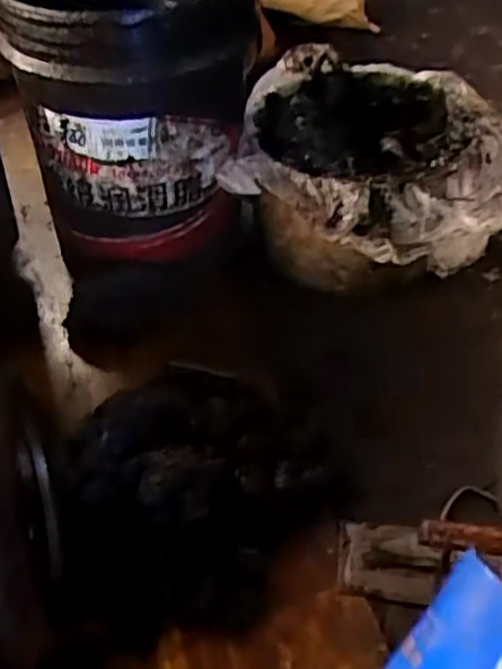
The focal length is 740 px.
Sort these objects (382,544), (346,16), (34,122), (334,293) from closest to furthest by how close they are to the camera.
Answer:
(382,544), (34,122), (334,293), (346,16)

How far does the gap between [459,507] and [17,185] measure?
2.784 ft

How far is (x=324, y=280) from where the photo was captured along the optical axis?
0.975 meters

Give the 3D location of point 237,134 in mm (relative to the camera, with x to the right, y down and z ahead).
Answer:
(-17, -243, 903)

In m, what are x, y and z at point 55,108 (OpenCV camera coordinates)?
(-0.210, -0.242, 0.790)

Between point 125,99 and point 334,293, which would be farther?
point 334,293

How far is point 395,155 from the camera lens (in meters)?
1.023

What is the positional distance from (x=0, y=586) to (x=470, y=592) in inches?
10.86

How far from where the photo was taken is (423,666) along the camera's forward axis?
387 mm

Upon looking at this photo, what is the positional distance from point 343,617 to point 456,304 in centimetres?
45.9

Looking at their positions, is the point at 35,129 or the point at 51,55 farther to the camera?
the point at 35,129

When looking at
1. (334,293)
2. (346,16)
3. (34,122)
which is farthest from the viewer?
(346,16)

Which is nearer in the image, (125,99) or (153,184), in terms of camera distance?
(125,99)

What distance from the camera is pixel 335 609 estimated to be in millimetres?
677

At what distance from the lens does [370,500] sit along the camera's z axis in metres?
0.761

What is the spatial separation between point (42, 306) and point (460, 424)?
54.9 centimetres

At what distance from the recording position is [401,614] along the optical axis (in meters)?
0.683

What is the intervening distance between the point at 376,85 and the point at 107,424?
623mm

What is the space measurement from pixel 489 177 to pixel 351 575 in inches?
20.17

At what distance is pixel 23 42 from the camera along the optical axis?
0.754 m

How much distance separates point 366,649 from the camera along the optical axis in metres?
0.659

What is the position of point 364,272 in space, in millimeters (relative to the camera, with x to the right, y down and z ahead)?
(146, -79, 951)

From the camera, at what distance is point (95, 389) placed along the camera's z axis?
2.941 feet
